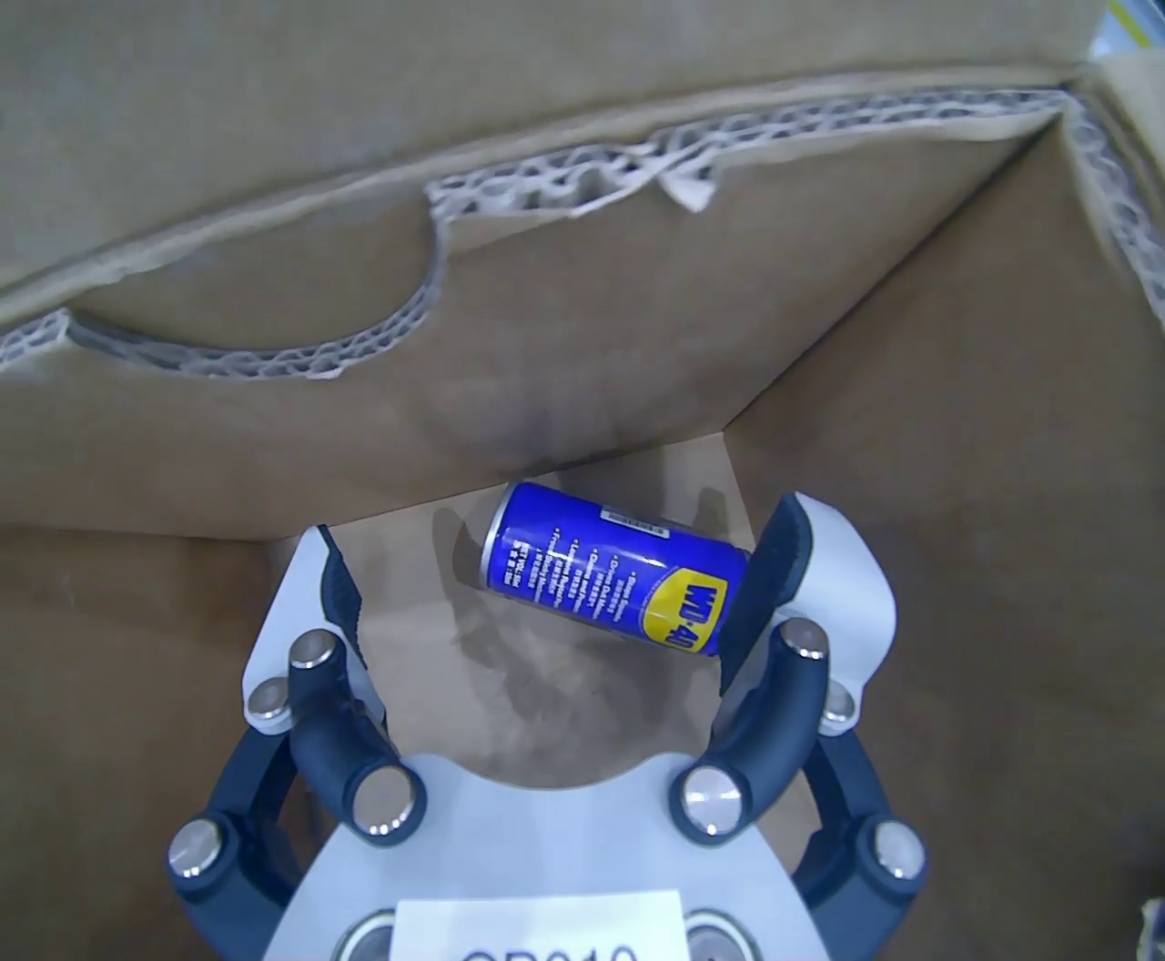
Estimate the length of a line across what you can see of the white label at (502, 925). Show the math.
Actual size ≈ 3.3 cm
Opposite edges: (394, 925), (683, 925)
Size in pixels = 683 - 394 = 289 px
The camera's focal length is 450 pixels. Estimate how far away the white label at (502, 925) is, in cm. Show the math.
Distance = focal length · actual size / size in pixels = 450 · 3.3 / 289 = 5.1 cm
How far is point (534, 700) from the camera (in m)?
0.194
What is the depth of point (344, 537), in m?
0.210
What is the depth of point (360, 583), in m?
0.205
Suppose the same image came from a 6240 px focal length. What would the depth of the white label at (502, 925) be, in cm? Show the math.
Distance = focal length · actual size / size in pixels = 6240 · 3.3 / 289 = 71.3 cm
